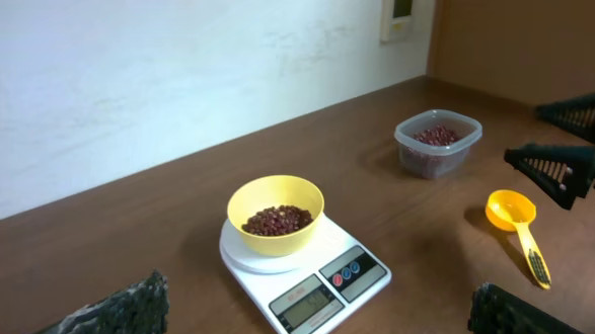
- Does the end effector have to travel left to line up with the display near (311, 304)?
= Yep.
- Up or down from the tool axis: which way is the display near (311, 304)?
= down
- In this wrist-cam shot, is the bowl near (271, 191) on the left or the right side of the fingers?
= left
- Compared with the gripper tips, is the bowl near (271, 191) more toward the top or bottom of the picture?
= Top.
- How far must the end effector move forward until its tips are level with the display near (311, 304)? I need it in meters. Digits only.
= 0.202
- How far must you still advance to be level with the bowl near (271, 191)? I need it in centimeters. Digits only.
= 33.7
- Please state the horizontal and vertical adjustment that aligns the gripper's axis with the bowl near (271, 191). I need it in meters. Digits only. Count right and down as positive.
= [-0.075, 0.142]
